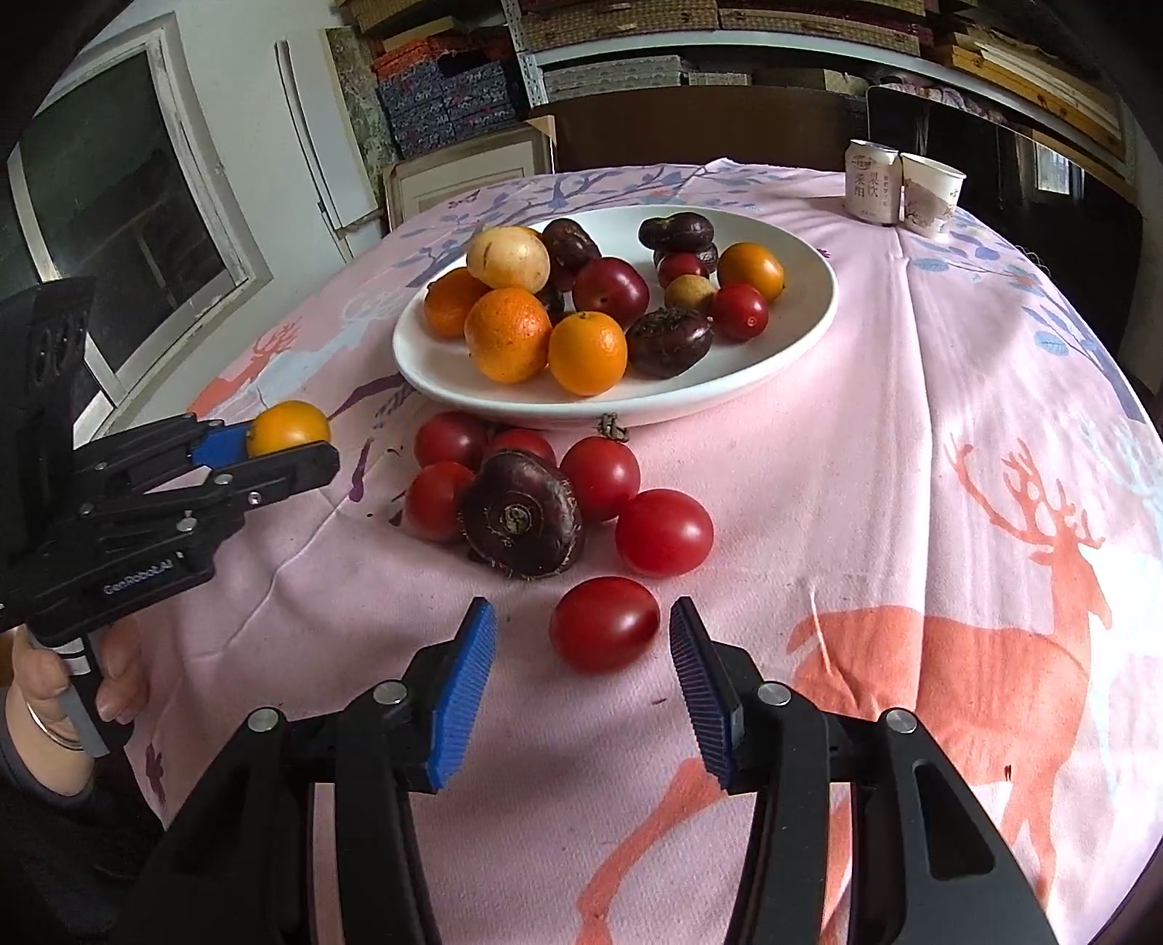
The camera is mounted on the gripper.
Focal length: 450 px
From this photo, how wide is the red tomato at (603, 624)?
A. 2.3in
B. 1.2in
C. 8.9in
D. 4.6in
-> B
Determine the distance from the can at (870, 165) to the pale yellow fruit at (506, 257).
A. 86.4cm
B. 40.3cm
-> B
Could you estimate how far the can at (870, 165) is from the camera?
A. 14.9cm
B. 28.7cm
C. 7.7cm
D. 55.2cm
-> B
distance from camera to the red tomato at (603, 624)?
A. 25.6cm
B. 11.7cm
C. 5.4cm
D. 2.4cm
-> B
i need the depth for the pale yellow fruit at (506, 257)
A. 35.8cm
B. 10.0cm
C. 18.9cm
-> C
